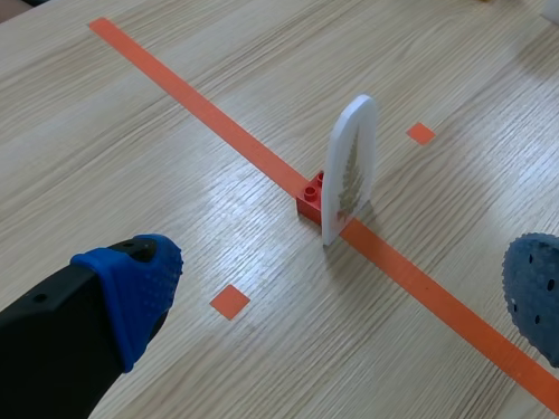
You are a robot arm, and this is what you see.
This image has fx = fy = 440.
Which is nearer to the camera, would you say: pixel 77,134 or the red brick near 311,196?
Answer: the red brick near 311,196
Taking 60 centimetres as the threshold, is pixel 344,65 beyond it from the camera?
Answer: no
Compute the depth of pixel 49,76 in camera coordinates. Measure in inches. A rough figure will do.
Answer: approx. 17 inches
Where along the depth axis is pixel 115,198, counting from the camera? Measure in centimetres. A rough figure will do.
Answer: approx. 35 centimetres
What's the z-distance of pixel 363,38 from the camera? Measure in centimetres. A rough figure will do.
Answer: approx. 45 centimetres
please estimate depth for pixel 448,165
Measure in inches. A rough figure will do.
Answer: approx. 14 inches
